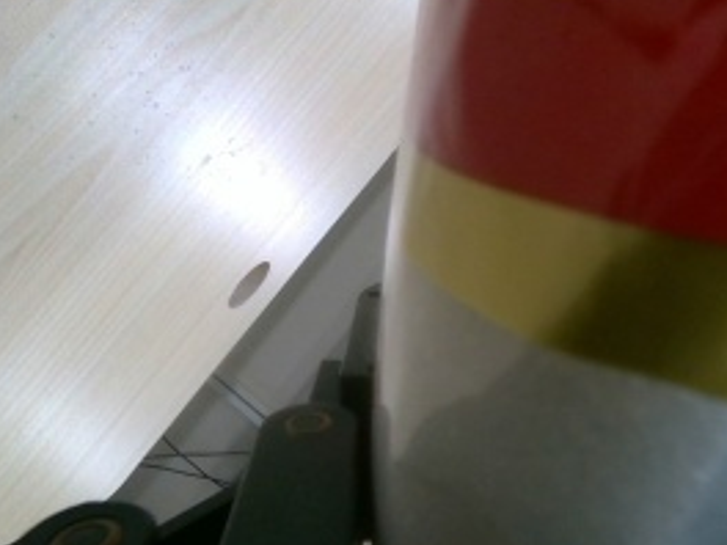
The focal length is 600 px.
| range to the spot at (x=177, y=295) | 18 in. |
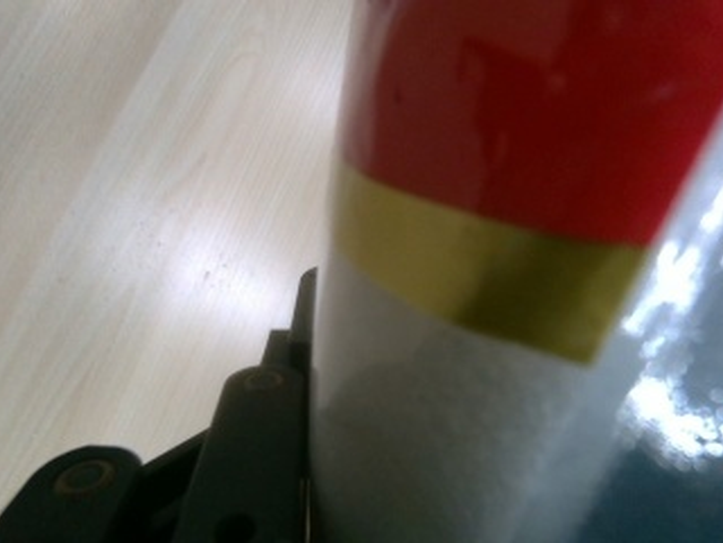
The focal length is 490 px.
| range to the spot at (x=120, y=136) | 9 in. |
